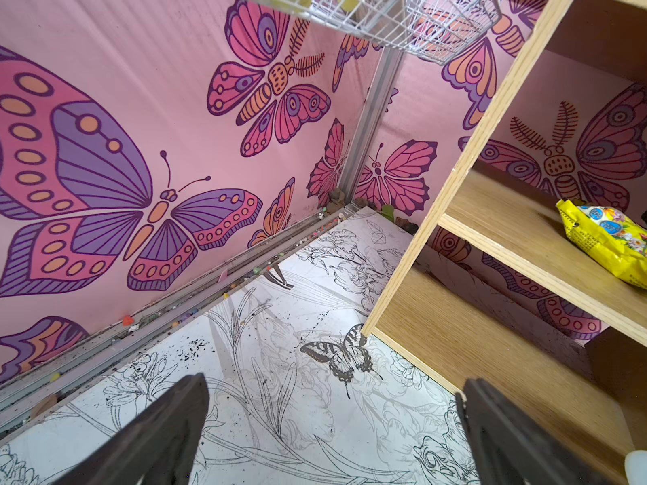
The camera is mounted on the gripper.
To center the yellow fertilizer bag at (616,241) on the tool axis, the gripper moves 0.246 m right and 0.022 m down.
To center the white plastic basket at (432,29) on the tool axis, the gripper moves 0.076 m right and 0.129 m up.
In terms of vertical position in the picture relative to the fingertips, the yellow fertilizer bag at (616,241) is further up.
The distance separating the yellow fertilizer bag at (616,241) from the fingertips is 0.288 m.
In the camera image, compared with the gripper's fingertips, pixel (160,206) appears higher.
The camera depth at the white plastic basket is 0.211 m.
